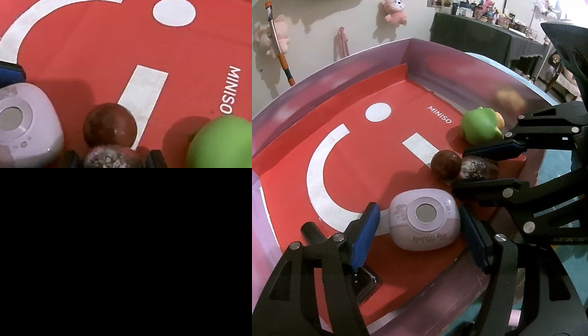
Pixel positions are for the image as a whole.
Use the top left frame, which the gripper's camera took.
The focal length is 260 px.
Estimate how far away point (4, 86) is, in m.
0.15
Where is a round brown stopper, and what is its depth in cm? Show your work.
Position in the image: (110, 126)
Endpoints: (83, 125), (136, 125)
Size in the image = 136 − 83 = 53 px
True size ≈ 2.6 cm
Depth = focal length × true size / size in the image = 260 × 2.6 / 53 = 12.8 cm
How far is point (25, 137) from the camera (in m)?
0.12
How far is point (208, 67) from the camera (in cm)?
15.7
